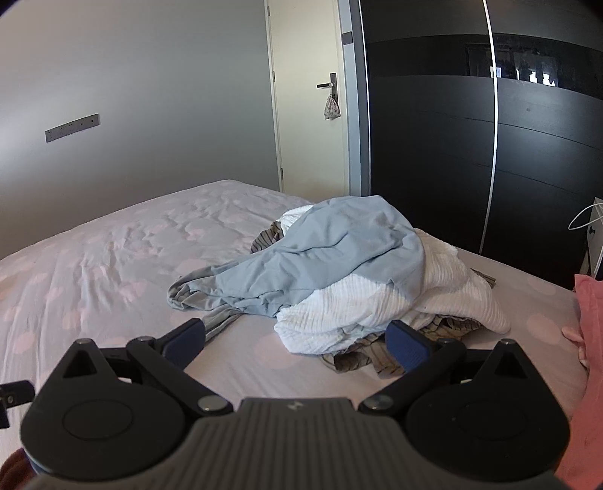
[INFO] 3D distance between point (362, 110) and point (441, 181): 0.7 m
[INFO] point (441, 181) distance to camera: 1.4 m
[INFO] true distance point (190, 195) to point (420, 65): 1.4 m
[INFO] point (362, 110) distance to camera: 1.6 m
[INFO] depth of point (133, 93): 1.5 m
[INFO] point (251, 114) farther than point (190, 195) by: 0.9 m
